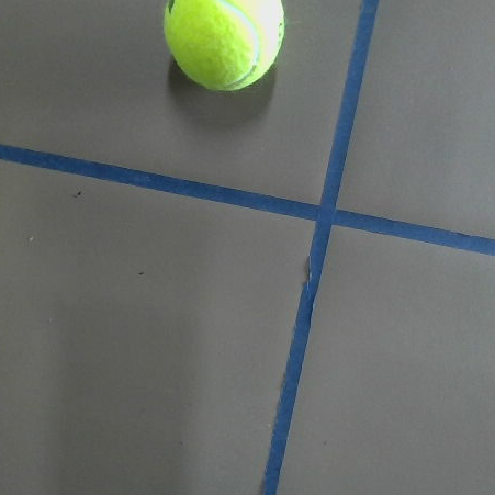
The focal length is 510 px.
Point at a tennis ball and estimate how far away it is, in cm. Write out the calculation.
Location: (223, 35)
Edges: (167, 41), (281, 41)
Apparent span = 281 − 167 = 114 px
Real span ≈ 6.2 cm
Distance from the camera = focal length × real span ÷ apparent span = 510 × 6.2 ÷ 114 = 27.7 cm
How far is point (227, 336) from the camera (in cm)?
33.5
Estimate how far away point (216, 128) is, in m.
0.326
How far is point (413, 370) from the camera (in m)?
0.335
